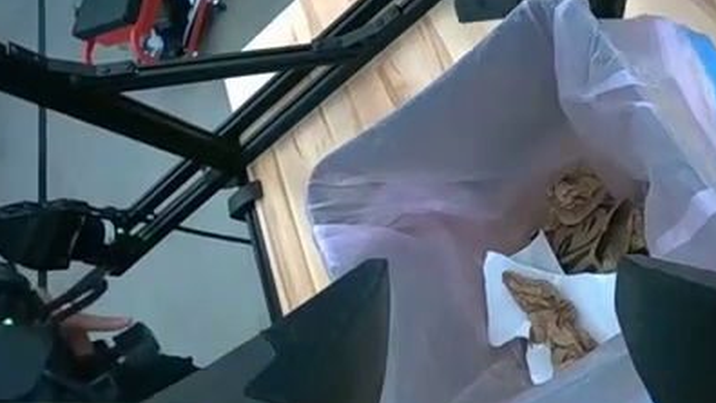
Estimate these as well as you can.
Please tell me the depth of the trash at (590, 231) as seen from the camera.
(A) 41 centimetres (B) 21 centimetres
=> (A) 41 centimetres
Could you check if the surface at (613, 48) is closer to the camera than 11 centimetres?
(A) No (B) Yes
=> (A) No
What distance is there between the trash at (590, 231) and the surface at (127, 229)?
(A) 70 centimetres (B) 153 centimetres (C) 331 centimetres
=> (A) 70 centimetres
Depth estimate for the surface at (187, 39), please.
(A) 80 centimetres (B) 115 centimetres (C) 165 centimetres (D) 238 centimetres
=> (D) 238 centimetres
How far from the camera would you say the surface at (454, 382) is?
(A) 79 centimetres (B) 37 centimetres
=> (B) 37 centimetres
